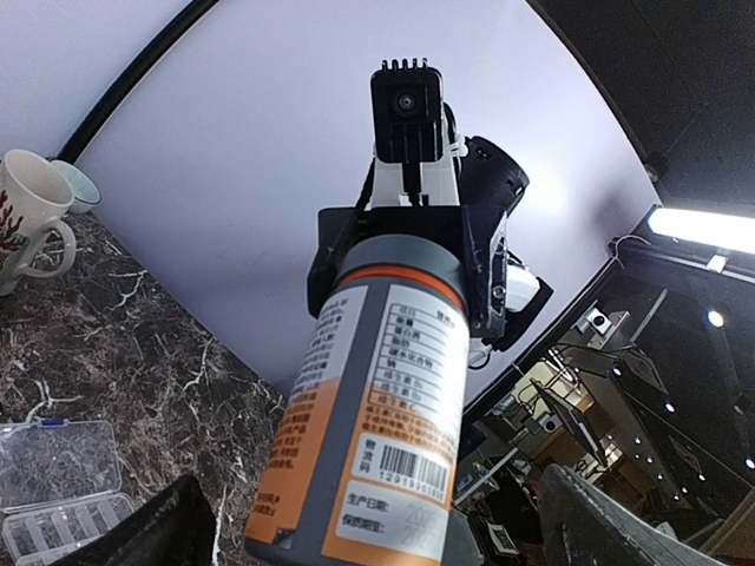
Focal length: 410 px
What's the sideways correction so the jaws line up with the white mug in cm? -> 33.3 cm to the left.
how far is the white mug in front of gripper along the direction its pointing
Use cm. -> ~21.9 cm.
